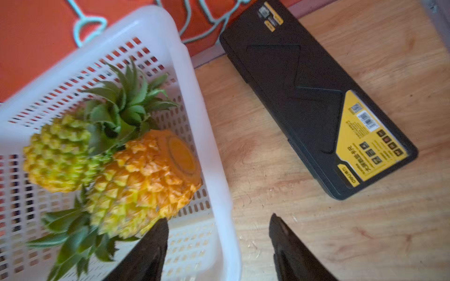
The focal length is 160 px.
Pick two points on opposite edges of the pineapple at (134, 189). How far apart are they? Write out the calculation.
True size ≈ 18.7 cm
Edge pixels: (57, 245), (190, 150)
Size in the image = √((190 - 57)² + (245 - 150)²) = 163 px
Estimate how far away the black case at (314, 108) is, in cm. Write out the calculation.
True size ≈ 24.4 cm
Edge pixels: (234, 22), (379, 178)
Size in the image = √((379 - 234)² + (178 - 22)²) = 213 px
Distance = focal length × true size / size in the image = 160 × 24.4 / 213 = 18.3 cm
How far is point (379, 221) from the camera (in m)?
0.174
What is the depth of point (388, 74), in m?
0.185
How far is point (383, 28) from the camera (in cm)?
19.3
